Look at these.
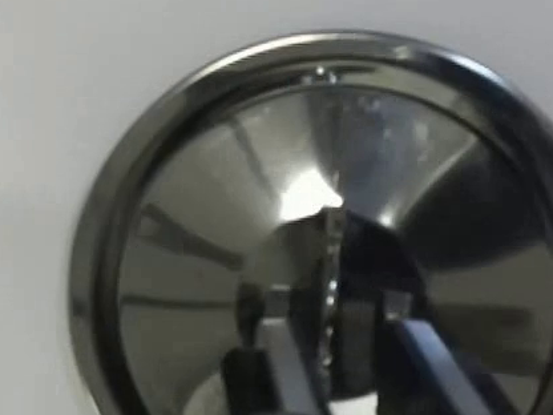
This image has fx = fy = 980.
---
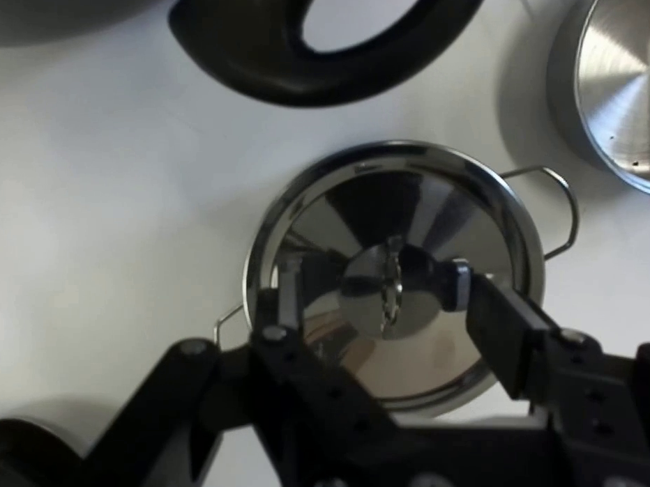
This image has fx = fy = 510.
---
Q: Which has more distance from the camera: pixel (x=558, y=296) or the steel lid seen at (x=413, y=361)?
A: Pixel (x=558, y=296)
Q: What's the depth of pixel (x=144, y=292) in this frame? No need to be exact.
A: 24 centimeters
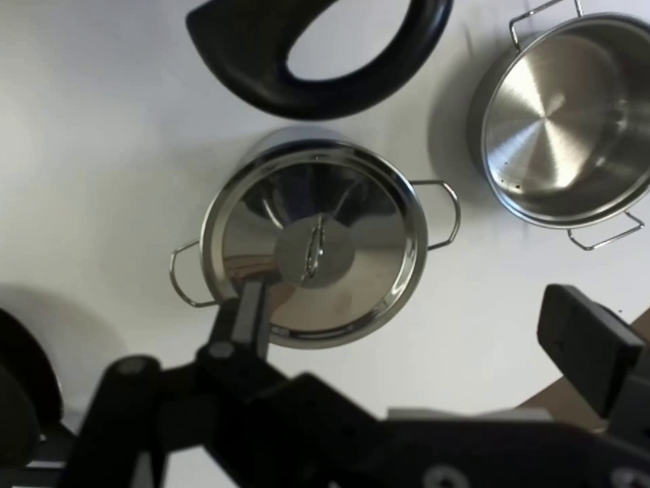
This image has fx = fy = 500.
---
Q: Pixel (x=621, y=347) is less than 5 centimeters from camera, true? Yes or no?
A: No
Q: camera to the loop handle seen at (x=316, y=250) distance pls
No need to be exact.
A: 21 centimeters
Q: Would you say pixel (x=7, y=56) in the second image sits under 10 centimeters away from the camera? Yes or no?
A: No
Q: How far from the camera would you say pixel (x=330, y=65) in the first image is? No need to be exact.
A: 18 centimeters
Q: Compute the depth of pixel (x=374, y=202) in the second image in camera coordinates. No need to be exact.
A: 18 centimeters
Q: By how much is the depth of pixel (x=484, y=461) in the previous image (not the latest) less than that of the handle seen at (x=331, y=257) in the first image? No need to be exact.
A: 9 centimeters
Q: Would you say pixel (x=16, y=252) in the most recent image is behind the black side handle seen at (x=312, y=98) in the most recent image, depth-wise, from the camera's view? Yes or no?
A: Yes
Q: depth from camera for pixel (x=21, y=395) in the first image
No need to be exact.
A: 20 centimeters
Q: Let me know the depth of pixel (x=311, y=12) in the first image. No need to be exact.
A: 19 centimeters
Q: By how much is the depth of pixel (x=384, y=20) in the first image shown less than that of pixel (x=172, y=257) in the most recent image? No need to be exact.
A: 9 centimeters
